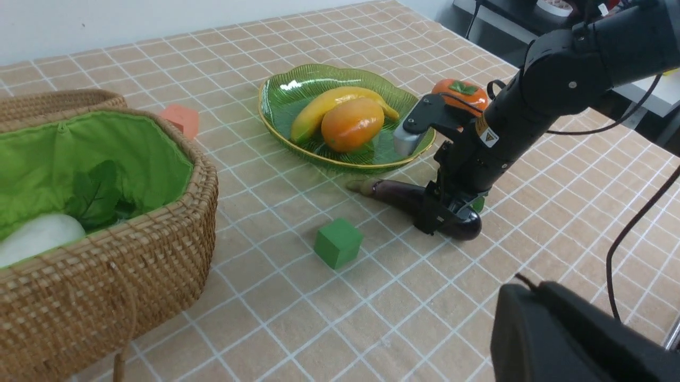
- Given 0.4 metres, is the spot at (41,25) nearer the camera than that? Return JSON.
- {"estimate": false}
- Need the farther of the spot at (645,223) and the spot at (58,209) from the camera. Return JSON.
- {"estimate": "spot at (645,223)"}
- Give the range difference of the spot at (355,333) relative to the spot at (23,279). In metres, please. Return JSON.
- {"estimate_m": 0.163}
